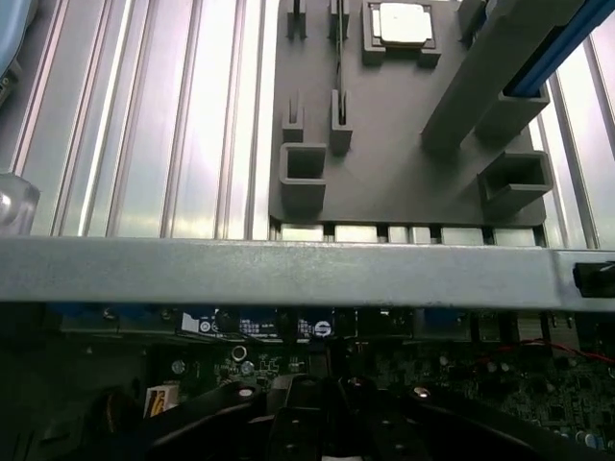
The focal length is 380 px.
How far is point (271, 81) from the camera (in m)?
0.324
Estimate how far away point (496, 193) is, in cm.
26.9
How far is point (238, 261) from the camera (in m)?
0.096
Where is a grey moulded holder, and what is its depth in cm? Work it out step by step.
Position in the image: (302, 158)
Opposite edges: (279, 179), (324, 180)
Apparent span = sqrt((324 - 279)^2 + (180 - 179)^2) = 45 px
True span ≈ 2.9 cm
Distance = focal length * true span / apparent span = 380 * 2.9 / 45 = 24.5 cm
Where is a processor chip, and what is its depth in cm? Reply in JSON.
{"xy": [405, 23], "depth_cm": 32.0}
